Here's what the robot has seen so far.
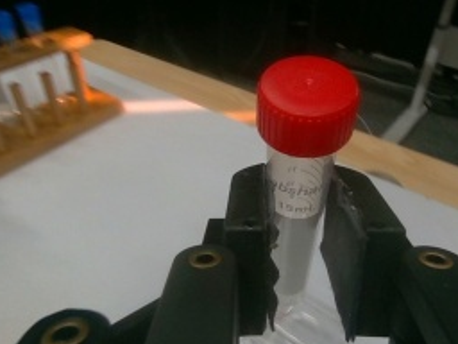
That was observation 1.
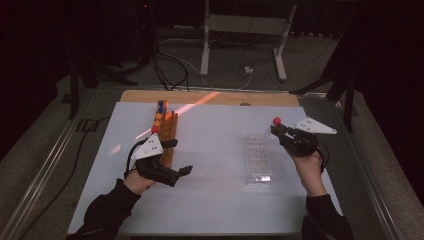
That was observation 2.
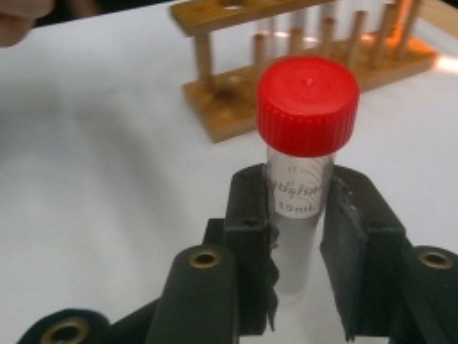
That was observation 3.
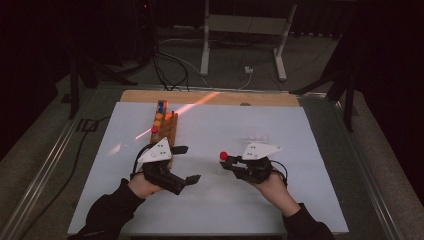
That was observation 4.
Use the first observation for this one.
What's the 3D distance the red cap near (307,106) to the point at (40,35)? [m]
Roughly 0.412 meters
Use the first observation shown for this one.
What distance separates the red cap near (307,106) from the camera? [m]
Roughly 0.060 meters
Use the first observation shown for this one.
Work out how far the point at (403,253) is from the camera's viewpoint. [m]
Roughly 0.070 meters
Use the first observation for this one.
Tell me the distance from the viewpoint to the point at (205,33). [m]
Roughly 1.584 meters
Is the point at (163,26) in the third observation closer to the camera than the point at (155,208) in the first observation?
No
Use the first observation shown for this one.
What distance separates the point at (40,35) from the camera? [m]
Roughly 0.400 meters
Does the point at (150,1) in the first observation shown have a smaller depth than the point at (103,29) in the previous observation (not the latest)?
No
